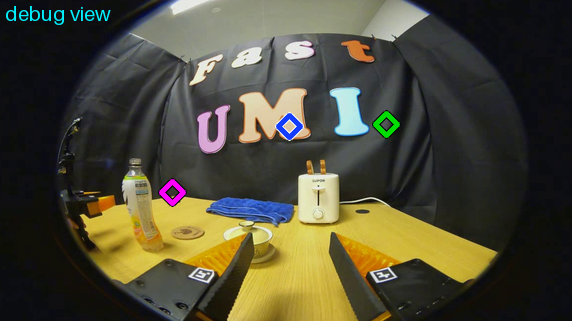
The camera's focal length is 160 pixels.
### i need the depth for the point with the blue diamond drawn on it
81.7 centimeters.

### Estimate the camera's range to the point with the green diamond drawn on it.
65.9 centimeters.

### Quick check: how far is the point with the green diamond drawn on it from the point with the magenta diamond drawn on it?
149.2 centimeters.

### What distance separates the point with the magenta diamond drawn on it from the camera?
95.7 centimeters.

